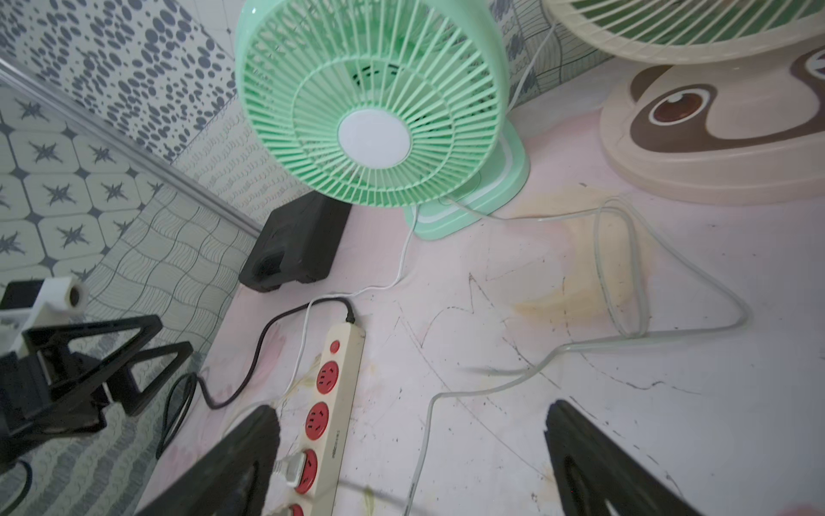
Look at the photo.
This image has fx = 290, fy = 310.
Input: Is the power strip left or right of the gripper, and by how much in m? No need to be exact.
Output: left by 0.10 m
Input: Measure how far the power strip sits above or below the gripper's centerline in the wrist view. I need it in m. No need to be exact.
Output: down by 0.23 m
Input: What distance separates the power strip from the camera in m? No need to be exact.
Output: 0.33 m
